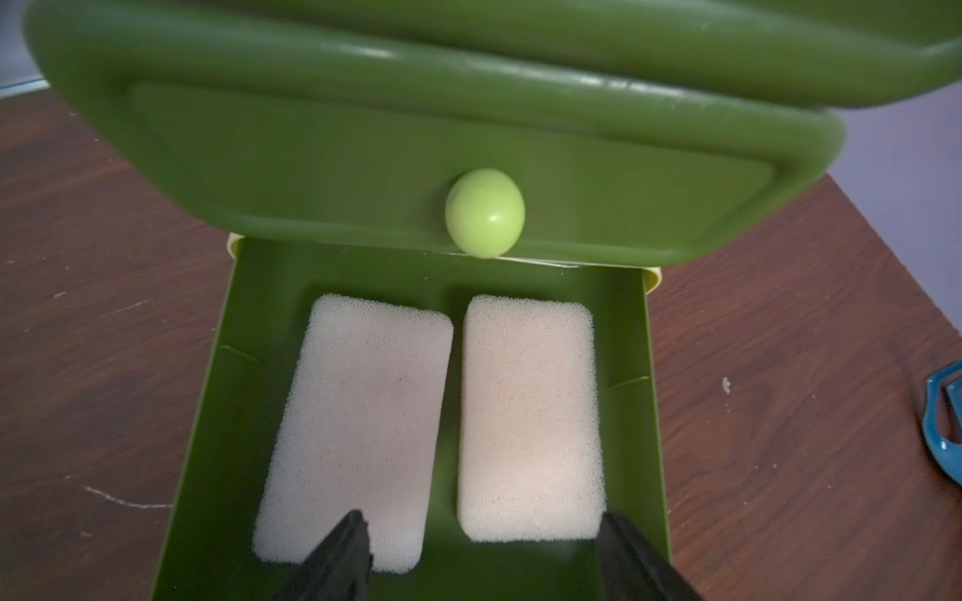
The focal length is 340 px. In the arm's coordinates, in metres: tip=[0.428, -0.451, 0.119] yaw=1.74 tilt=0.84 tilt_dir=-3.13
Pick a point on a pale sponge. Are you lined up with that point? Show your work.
Pale sponge: pixel (360, 431)
Going straight down, the gripper lands at: (455, 493)
Gap right in the picture ≈ -0.044 m
Gap up in the picture ≈ 0.025 m
Picture right, in the arm's axes = (cos(yaw), sin(yaw)) = (cos(1.74), sin(1.74)) = (-0.168, 0.986)
Picture up, in the arm's axes = (-sin(yaw), cos(yaw)) = (-0.986, -0.168)
Move = gap right × picture right + gap up × picture up = -0.044 × (-0.168, 0.986) + 0.025 × (-0.986, -0.168) = (-0.017, -0.048) m
Target = tip + move = (0.428, -0.451) + (-0.017, -0.048) = (0.411, -0.499) m
Distance to move = √((-0.017)² + (-0.048)²) = 0.051 m
Lined up (within 0.02 m)? 0.051 ≥ 0.02, so no
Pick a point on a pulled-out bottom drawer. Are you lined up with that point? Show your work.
Pulled-out bottom drawer: pixel (633, 332)
Going straight down, the gripper lands at: (455, 493)
Gap right in the picture ≈ 0.090 m
Gap up in the picture ≈ 0.072 m
Picture right, in the arm's axes = (cos(yaw), sin(yaw)) = (cos(1.74), sin(1.74)) = (-0.168, 0.986)
Picture up, in the arm's axes = (-sin(yaw), cos(yaw)) = (-0.986, -0.168)
Move = gap right × picture right + gap up × picture up = 0.090 × (-0.168, 0.986) + 0.072 × (-0.986, -0.168) = (-0.086, 0.077) m
Target = tip + move = (0.428, -0.451) + (-0.086, 0.077) = (0.342, -0.374) m
Distance to move = √((-0.086)² + 0.077²) = 0.115 m
Lined up (within 0.02 m)? 0.115 ≥ 0.02, so no
